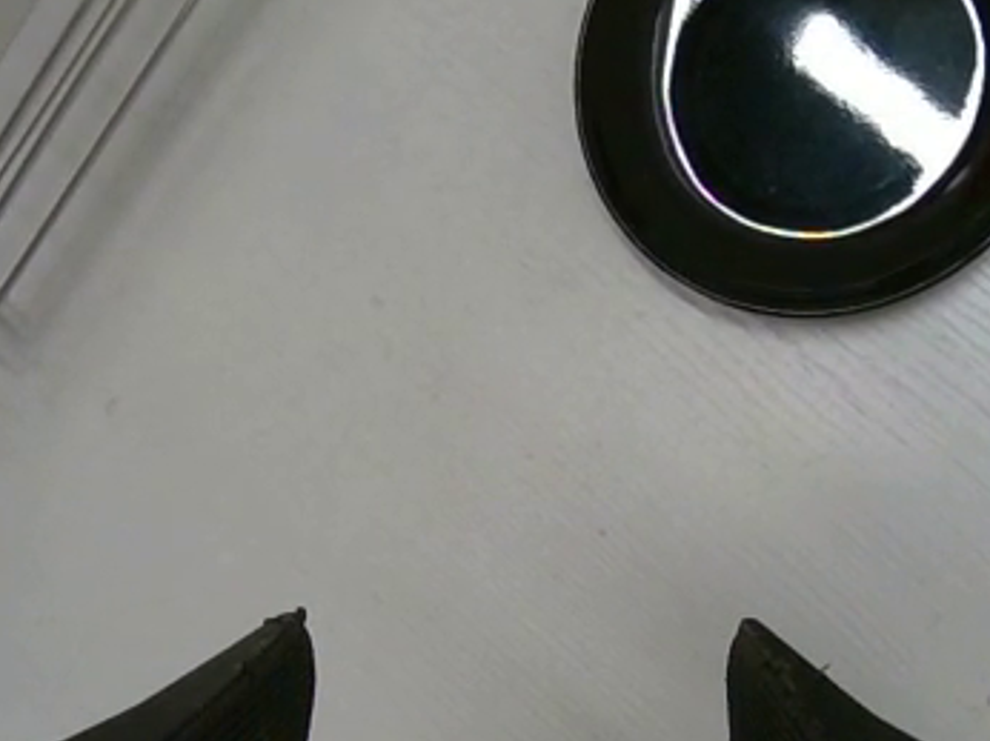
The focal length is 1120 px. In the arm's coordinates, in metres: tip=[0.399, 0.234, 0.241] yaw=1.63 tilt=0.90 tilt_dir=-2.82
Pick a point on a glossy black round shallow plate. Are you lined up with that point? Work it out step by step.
Glossy black round shallow plate: pixel (834, 55)
Spot straight below the gripper: (760, 550)
Error right in the picture ≈ 0.023 m
Error up in the picture ≈ 0.154 m
Picture right, in the arm's axes = (cos(yaw), sin(yaw)) = (cos(1.63), sin(1.63)) = (-0.059, 0.998)
Picture up, in the arm's axes = (-sin(yaw), cos(yaw)) = (-0.998, -0.059)
Move = error right × picture right + error up × picture up = 0.023 × (-0.059, 0.998) + 0.154 × (-0.998, -0.059) = (-0.155, 0.014) m
Target = tip + move = (0.399, 0.234) + (-0.155, 0.014) = (0.244, 0.248) m
Length of the move = √((-0.155)² + 0.014²) = 0.156 m
Lined up (within 0.02 m)? 0.156 ≥ 0.02, so no
